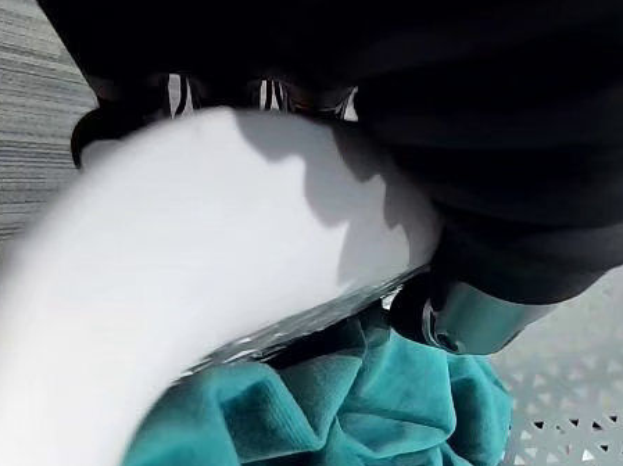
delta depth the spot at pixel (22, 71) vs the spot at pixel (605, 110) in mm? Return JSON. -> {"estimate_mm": 673}
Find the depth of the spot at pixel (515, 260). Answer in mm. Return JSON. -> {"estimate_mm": 67}
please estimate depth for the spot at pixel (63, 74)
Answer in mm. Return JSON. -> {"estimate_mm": 780}
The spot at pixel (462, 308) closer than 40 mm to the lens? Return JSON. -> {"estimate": false}
